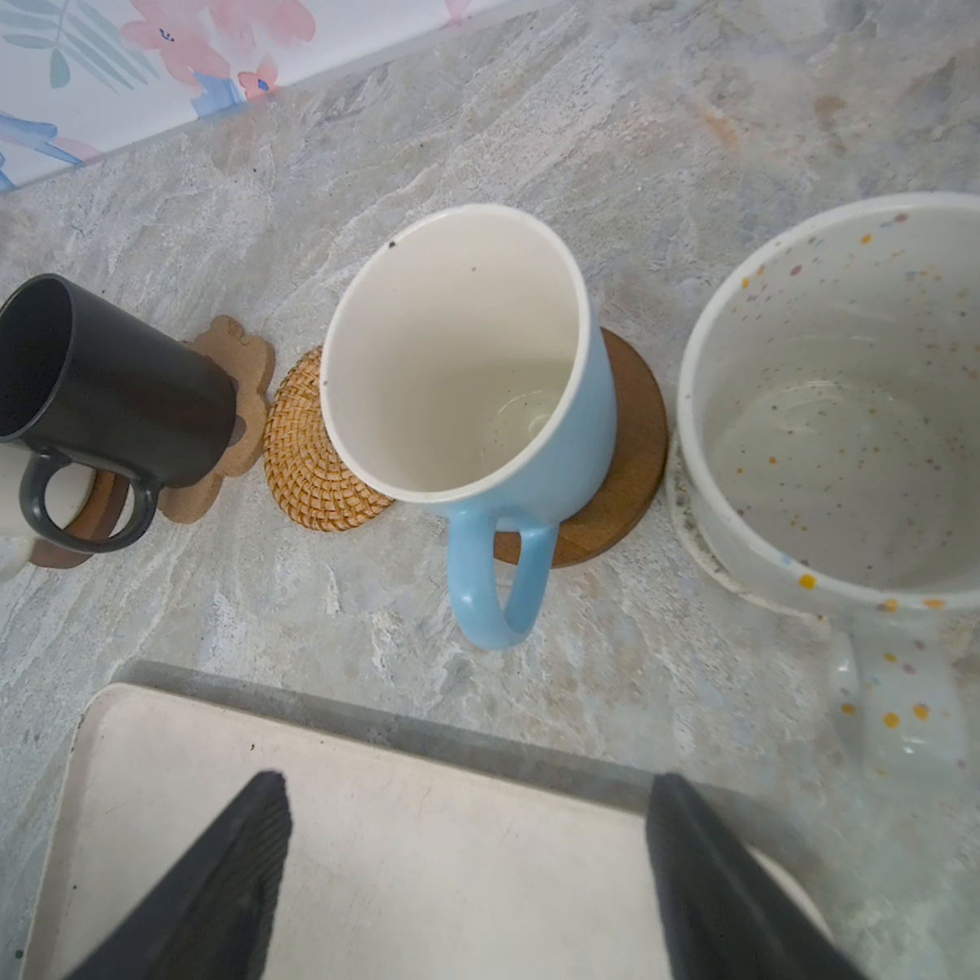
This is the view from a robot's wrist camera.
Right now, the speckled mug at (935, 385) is 0.188 m from the gripper tips.
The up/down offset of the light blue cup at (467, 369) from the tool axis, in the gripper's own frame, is 0.029 m up.
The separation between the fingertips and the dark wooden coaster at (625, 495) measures 0.156 m.
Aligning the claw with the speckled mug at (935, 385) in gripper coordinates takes 0.151 m to the right and 0.037 m up.
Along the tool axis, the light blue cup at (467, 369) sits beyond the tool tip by 0.153 m.
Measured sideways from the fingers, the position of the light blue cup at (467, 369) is 0.003 m to the right.
